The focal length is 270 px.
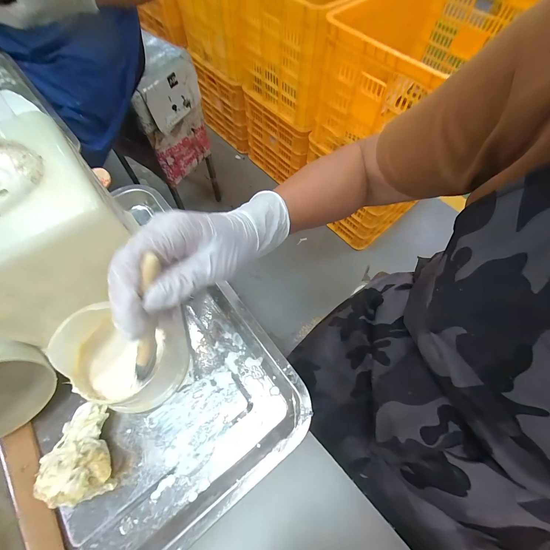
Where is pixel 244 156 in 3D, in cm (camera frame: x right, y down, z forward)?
(-18.0, -69.0, 156.9)

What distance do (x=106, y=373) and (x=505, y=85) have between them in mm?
379

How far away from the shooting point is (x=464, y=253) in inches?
8.53

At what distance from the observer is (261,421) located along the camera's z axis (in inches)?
10.71

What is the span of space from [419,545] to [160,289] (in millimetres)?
431

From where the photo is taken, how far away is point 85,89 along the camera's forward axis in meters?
0.637

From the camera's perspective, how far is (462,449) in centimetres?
29.2

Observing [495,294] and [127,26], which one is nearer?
[495,294]

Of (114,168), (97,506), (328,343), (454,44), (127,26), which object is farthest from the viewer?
(114,168)

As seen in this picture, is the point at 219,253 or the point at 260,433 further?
the point at 260,433

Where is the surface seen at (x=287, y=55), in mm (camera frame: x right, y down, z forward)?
(45, -771, 944)

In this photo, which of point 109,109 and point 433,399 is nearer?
point 433,399

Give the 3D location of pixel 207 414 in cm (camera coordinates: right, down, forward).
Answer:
(-6.9, 14.2, 27.3)

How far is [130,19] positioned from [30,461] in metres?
0.886

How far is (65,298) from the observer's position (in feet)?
0.759

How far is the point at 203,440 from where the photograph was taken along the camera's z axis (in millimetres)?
264

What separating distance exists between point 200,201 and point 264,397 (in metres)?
1.278

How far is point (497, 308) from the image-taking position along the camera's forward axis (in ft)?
0.649

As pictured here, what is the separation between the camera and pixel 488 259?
7.89 inches

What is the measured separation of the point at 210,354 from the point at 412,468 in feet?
0.879

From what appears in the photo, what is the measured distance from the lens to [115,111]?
70.2cm

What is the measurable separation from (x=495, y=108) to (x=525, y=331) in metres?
0.150

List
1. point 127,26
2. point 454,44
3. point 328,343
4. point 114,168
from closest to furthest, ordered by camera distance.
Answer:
point 328,343 < point 127,26 < point 454,44 < point 114,168
